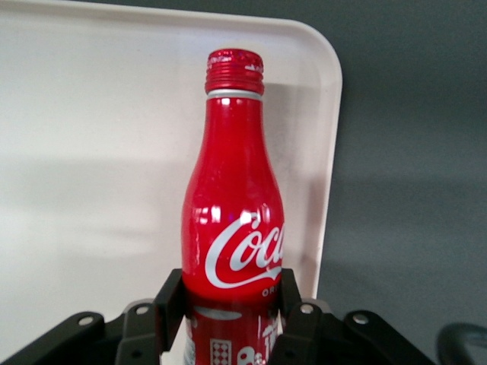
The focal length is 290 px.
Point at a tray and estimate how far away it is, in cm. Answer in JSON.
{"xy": [102, 93], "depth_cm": 18.5}
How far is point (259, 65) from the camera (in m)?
0.14
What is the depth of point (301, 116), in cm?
18.9
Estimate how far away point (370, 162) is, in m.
0.19
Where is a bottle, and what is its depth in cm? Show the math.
Location: (232, 223)
Endpoints: (183, 206), (282, 206)
Apparent size = 282 − 183 = 99 px
Actual size ≈ 4.6 cm
Depth = focal length × actual size / apparent size = 290 × 4.6 / 99 = 13.5 cm
